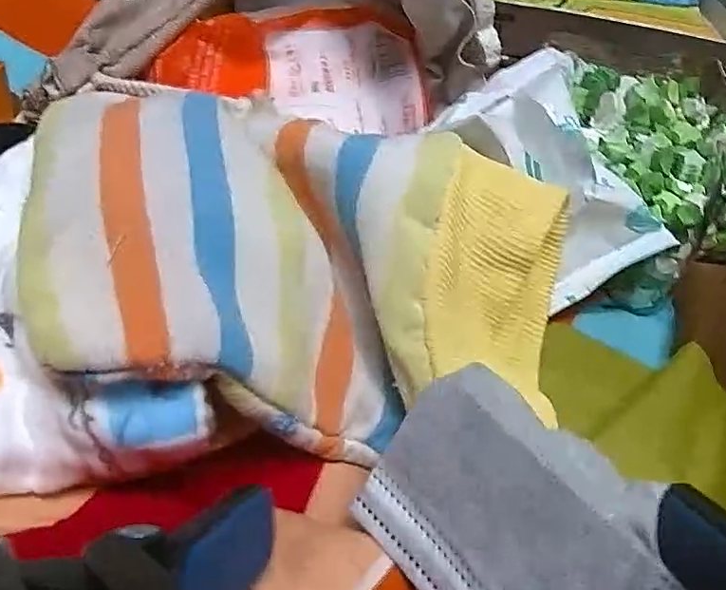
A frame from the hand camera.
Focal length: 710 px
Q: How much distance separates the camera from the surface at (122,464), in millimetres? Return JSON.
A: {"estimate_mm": 154}
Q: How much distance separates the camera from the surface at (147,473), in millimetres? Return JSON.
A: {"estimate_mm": 159}
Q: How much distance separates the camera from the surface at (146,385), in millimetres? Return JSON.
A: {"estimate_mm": 149}
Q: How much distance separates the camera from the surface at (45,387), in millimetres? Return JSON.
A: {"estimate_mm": 153}
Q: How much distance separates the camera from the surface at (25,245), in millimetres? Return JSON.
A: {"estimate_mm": 146}
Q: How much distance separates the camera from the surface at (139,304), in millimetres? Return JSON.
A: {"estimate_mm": 144}
